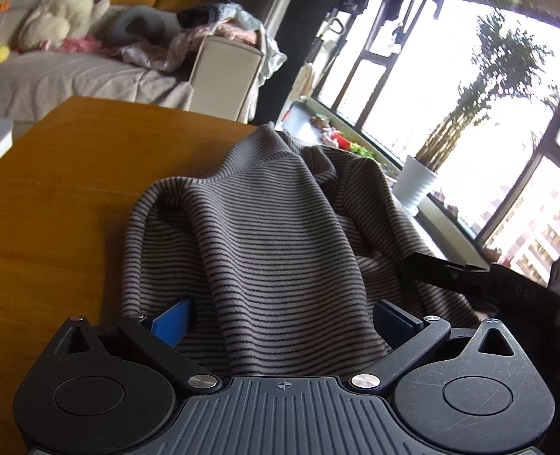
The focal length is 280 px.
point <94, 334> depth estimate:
7.2 centimetres.
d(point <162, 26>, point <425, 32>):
260.6 centimetres.
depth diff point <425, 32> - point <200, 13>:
132.7 centimetres.
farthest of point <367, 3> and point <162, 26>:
Point <367, 3>.
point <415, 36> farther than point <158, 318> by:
214.4 centimetres.
